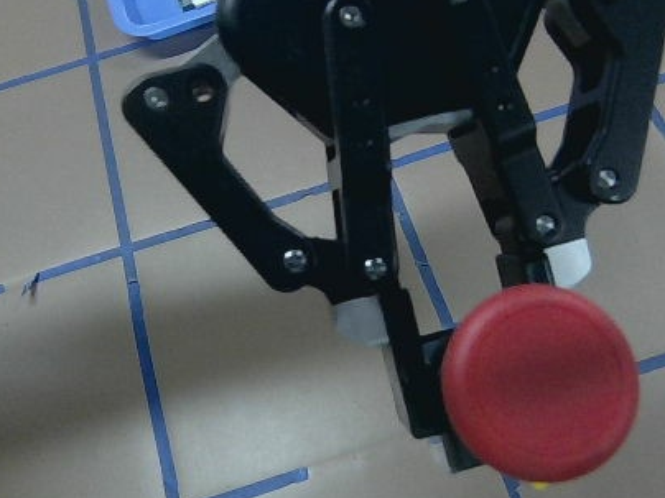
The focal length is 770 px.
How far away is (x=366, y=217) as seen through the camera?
0.182 metres

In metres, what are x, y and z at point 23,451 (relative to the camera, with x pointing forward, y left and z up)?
(0.601, 0.242, -0.159)

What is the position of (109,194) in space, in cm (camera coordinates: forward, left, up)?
(71.4, 20.5, 5.0)

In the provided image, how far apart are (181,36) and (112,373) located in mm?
366

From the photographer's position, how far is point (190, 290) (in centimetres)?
65.1

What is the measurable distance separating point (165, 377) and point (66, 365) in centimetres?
8.7

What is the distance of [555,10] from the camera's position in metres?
0.195

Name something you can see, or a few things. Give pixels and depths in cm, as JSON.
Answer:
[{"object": "cap", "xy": [542, 385], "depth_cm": 15.4}]

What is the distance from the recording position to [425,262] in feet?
2.071

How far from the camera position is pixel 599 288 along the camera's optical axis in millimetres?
597

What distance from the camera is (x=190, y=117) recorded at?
17.8cm

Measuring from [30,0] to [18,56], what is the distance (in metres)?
0.081

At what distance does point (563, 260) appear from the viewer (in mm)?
189

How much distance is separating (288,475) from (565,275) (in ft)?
1.361

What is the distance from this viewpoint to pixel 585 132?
0.197 metres

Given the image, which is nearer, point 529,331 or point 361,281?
point 529,331

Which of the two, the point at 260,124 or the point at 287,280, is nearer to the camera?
the point at 287,280

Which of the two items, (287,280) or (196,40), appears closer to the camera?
(287,280)
